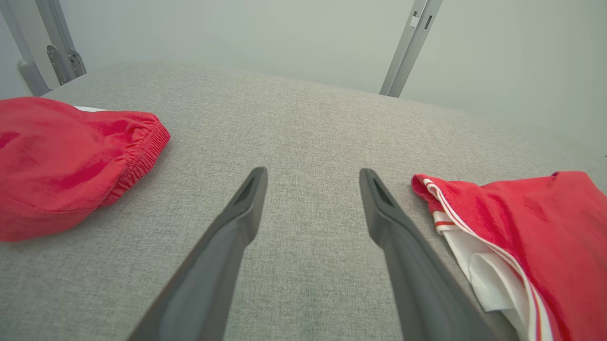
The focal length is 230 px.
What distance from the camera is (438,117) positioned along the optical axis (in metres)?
0.406

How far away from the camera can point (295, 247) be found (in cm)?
17.6

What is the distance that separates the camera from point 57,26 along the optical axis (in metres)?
0.629

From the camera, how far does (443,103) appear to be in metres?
0.782

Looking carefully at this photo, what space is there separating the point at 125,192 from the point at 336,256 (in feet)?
0.577

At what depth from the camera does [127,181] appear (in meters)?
0.168

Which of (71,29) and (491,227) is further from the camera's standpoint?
(71,29)

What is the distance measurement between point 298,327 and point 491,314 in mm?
144

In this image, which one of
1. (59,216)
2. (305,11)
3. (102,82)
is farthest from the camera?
(305,11)

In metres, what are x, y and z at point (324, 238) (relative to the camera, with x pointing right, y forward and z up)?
(0.016, 0.184, -0.061)

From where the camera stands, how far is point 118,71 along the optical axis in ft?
1.171

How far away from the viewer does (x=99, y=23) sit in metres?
0.641

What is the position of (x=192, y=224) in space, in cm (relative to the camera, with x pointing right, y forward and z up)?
(-8.5, 17.5, -4.7)

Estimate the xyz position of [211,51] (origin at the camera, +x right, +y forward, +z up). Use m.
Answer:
(-0.279, 0.690, 0.337)

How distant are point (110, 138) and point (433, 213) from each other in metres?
0.297

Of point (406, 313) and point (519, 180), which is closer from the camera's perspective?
point (406, 313)

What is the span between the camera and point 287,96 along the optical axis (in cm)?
35.8

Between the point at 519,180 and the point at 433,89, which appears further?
the point at 433,89

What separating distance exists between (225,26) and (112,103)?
0.489 m

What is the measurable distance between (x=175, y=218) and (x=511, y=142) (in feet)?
1.634

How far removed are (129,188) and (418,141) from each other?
0.326 meters

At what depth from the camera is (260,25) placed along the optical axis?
64.4 centimetres

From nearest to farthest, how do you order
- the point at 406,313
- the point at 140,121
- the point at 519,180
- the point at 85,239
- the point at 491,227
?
the point at 406,313, the point at 85,239, the point at 491,227, the point at 140,121, the point at 519,180
